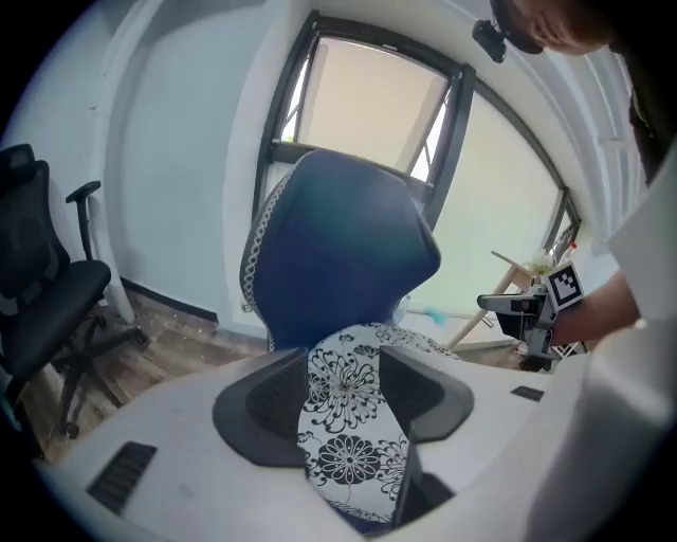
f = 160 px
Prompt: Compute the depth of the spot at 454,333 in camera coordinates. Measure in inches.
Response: 39.7 in

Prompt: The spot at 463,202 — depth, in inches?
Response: 31.4 in

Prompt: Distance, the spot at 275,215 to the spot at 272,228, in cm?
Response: 1.7 cm

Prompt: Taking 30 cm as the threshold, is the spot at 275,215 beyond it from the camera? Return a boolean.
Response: false

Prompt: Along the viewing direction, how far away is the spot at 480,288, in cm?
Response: 112.0 cm

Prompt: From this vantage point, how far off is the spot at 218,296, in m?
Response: 0.596 m

